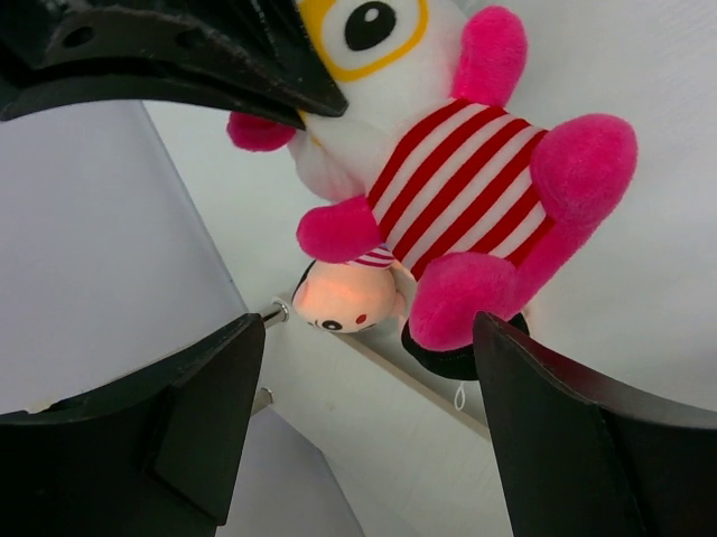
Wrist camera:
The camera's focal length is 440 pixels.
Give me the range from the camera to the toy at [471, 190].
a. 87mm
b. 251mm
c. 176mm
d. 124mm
c
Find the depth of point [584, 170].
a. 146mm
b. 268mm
a
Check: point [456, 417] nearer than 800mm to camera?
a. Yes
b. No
a
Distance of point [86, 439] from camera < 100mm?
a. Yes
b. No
a
